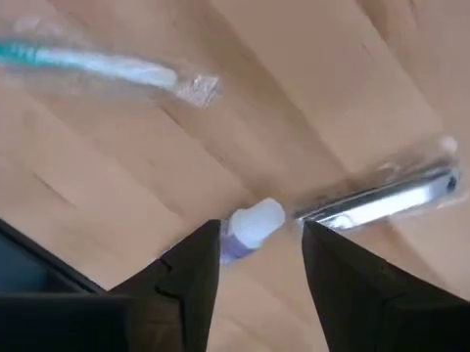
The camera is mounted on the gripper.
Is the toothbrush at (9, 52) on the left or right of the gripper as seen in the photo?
The answer is left.

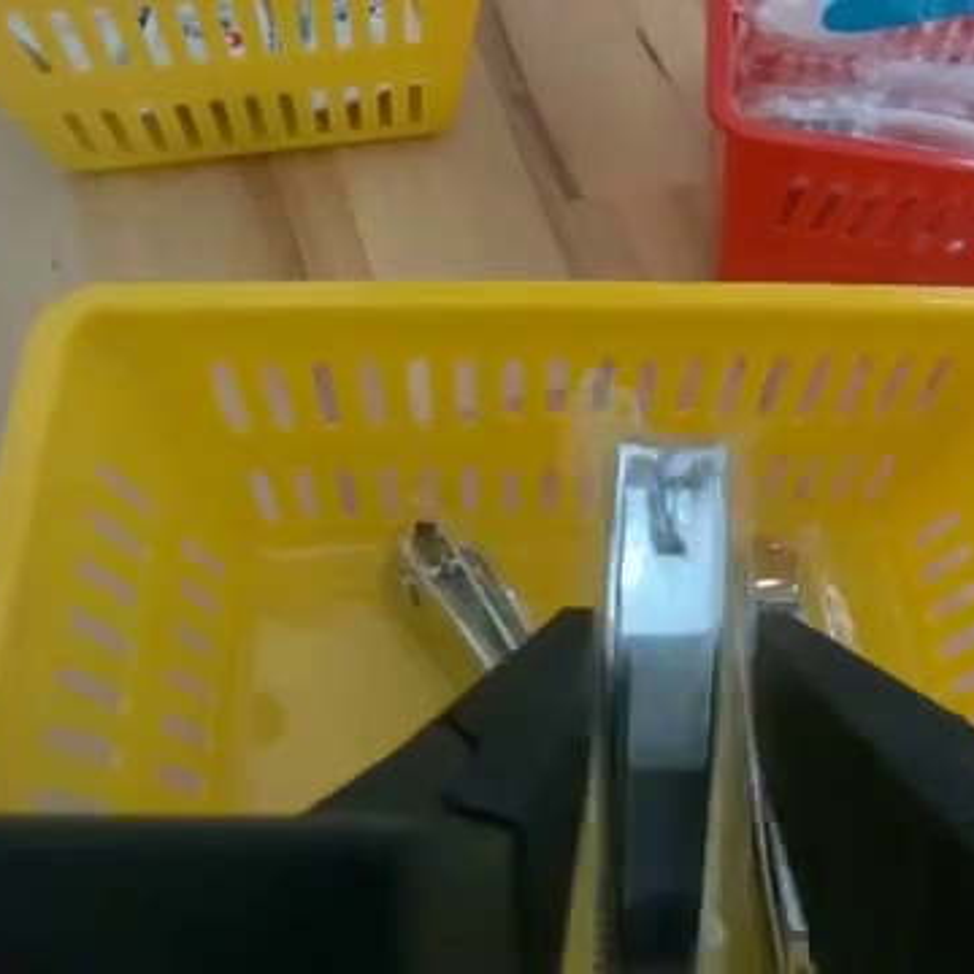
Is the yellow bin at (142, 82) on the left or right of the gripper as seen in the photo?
The answer is left.

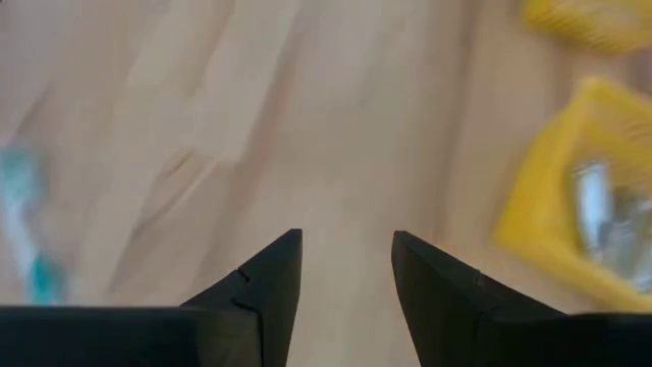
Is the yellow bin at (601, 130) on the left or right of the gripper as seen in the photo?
The answer is right.

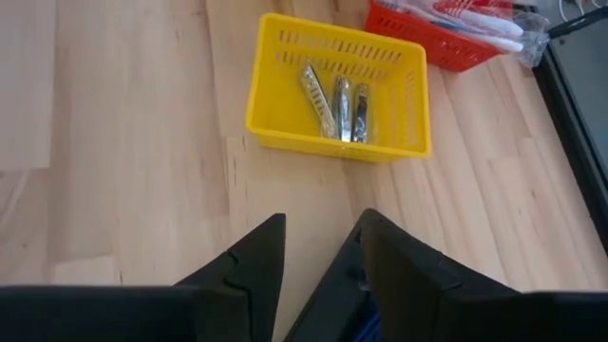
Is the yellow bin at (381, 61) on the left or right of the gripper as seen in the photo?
The answer is right.

